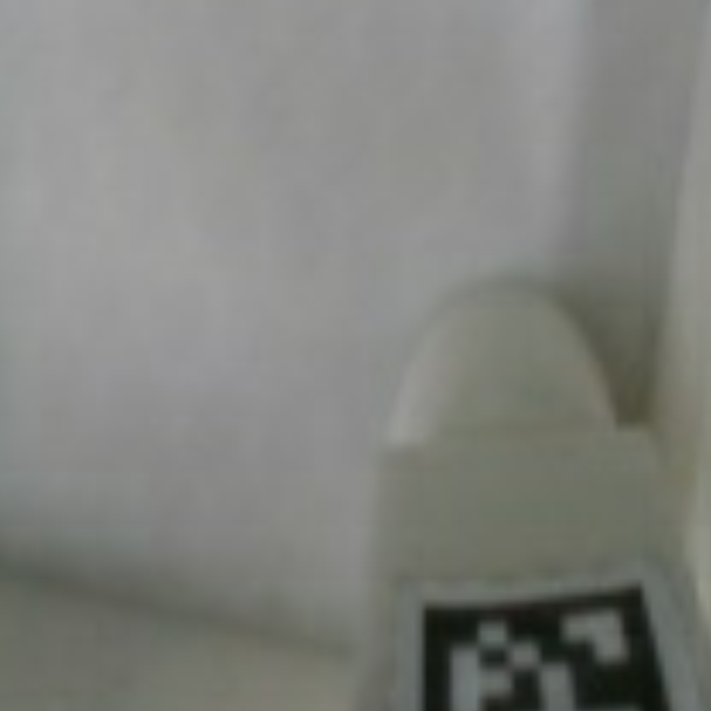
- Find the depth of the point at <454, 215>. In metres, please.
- I'd say 0.145 metres.
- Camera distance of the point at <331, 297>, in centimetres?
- Roughly 14.9 centimetres from the viewpoint.
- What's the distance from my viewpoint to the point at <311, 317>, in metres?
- Somewhere near 0.150 metres.
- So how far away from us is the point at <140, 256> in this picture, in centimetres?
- Estimated at 15.0 centimetres.
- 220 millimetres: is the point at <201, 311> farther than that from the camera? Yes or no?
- no
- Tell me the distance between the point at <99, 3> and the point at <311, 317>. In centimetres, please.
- I'd say 3.5 centimetres.
